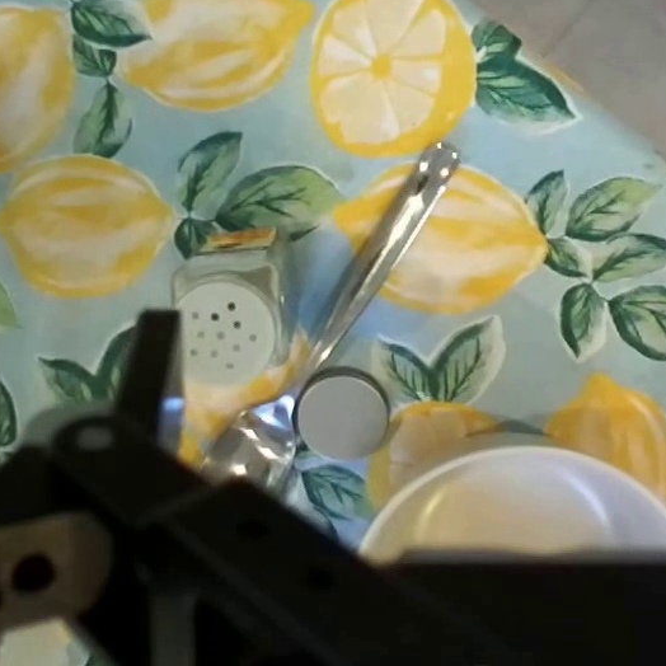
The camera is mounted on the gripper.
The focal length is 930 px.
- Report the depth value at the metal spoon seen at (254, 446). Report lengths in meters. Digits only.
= 0.429
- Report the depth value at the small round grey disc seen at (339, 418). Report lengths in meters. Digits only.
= 0.433
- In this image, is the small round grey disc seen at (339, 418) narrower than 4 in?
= Yes.
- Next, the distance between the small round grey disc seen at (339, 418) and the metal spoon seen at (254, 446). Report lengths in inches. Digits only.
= 1.6
